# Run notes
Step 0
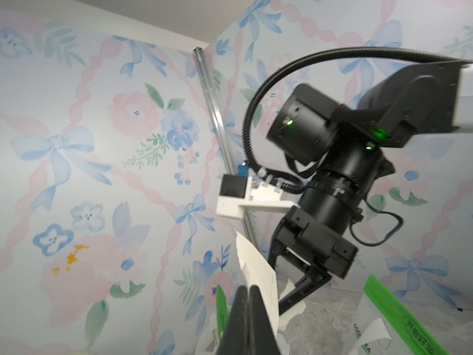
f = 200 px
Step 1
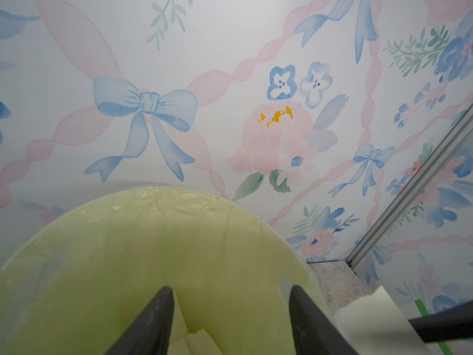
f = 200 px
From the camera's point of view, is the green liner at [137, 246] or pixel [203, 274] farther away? pixel [203, 274]
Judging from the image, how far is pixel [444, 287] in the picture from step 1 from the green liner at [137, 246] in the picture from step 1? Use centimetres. 81.8 centimeters
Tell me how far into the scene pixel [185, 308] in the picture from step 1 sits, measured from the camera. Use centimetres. 35.3 centimeters
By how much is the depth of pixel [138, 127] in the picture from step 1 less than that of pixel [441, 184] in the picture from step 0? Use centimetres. 15.3 centimeters
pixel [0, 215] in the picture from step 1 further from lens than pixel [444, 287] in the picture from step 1 no
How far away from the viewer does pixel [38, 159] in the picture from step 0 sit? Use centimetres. 46.6 centimeters
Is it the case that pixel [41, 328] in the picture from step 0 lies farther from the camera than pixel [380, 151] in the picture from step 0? yes
